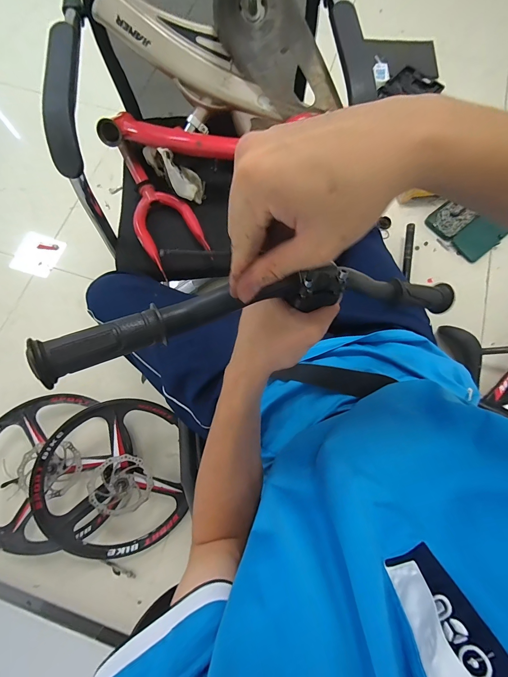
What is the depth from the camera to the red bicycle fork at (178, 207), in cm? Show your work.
Opposite edges: (122, 141), (167, 281)
Actual size across the line of sight ≈ 30.4 cm
Size in the image = √((167 - 122)² + (281 - 141)²) = 147 px
Focal length ≈ 300 px
Distance = focal length × actual size / size in the image = 300 × 30.4 / 147 = 62.0 cm
